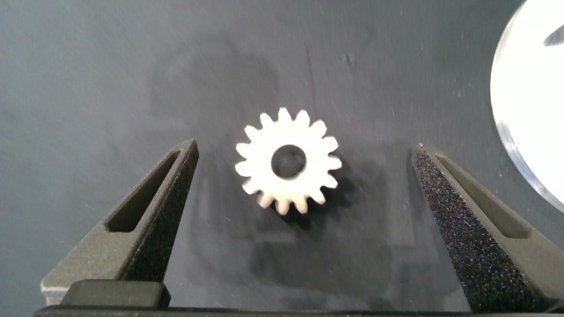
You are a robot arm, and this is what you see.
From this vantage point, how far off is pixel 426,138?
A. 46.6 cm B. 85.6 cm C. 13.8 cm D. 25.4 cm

C. 13.8 cm

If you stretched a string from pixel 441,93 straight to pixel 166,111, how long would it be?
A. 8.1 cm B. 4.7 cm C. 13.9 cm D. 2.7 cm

C. 13.9 cm

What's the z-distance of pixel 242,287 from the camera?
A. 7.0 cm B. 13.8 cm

B. 13.8 cm

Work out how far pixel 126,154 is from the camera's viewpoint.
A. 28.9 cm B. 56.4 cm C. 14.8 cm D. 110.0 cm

C. 14.8 cm

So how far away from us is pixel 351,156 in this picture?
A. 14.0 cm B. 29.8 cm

A. 14.0 cm

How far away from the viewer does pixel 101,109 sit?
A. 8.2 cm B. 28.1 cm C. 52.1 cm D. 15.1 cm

D. 15.1 cm

